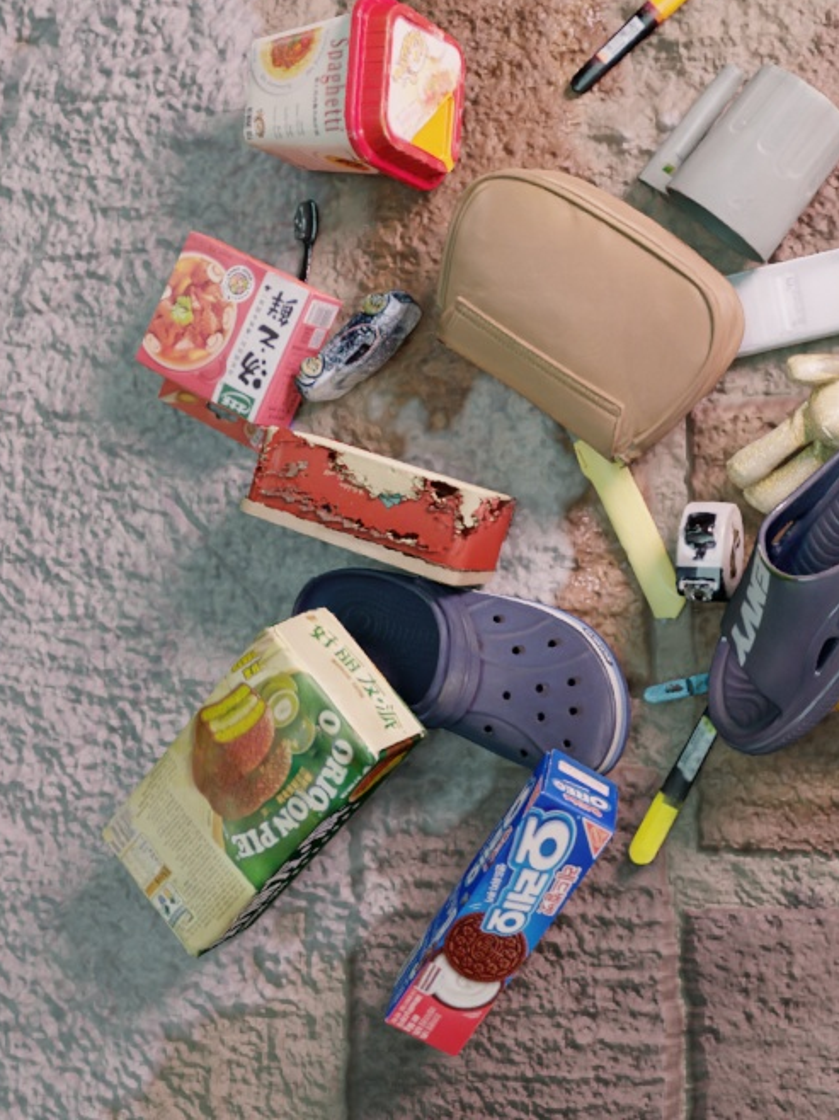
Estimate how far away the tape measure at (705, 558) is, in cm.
101.8
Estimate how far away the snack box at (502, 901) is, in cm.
100.7
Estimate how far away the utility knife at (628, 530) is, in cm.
106.0
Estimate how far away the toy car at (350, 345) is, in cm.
109.7
